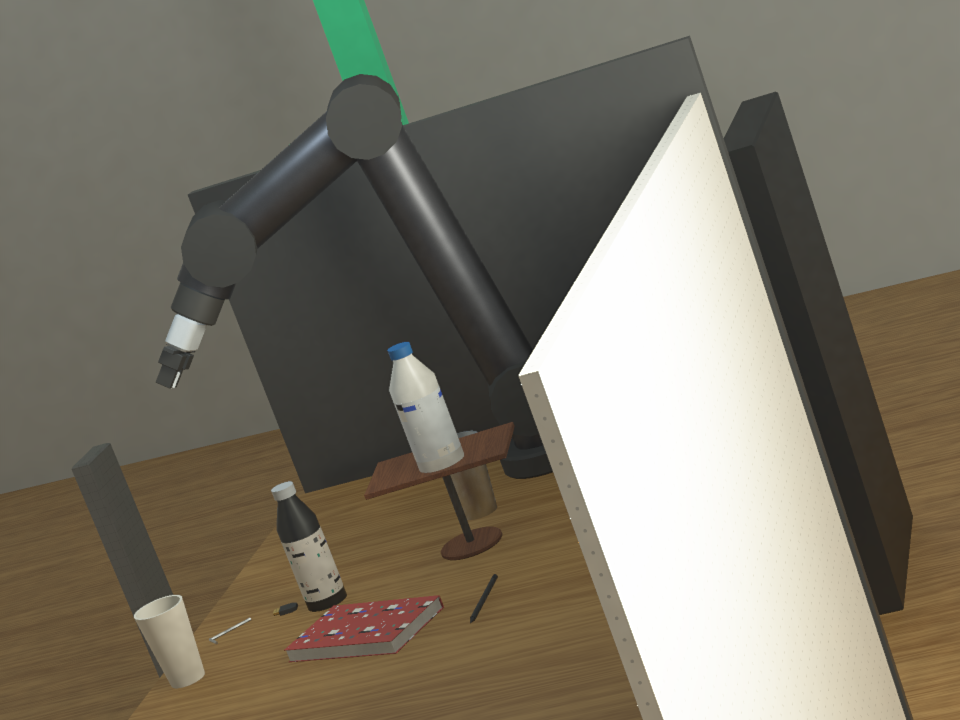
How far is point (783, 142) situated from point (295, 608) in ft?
5.425

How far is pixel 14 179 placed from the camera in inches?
271.34

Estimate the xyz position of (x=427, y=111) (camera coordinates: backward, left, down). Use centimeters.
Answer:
(-635.1, 15.1, -71.5)

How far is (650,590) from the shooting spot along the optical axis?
220.2 centimetres

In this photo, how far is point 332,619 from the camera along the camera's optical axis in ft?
9.226

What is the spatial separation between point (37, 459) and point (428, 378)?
15.212 feet

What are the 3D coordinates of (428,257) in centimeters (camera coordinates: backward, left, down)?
(-306.6, 7.2, -14.2)

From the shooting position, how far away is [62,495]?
7.055 meters

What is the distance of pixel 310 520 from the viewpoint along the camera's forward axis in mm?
2889

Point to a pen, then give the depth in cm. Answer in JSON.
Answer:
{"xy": [483, 598], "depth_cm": 273.1}

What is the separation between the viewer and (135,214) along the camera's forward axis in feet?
22.292

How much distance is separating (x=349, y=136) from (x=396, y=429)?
0.597 m

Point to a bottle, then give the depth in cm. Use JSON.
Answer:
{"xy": [307, 551], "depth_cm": 288.8}

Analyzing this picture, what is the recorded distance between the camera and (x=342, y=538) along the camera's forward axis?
10.395 feet

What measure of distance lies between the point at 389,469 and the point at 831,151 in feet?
10.904

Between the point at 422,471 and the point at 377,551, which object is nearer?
the point at 422,471

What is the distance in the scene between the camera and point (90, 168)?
22.269 feet

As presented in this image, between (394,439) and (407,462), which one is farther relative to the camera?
(394,439)

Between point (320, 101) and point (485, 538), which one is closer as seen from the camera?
point (485, 538)
